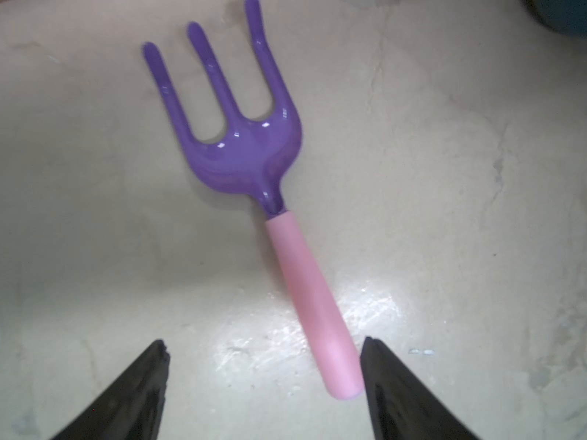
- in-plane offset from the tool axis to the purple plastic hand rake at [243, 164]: Left 1.5 cm / up 4.8 cm.
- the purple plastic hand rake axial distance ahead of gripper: 7.8 cm.
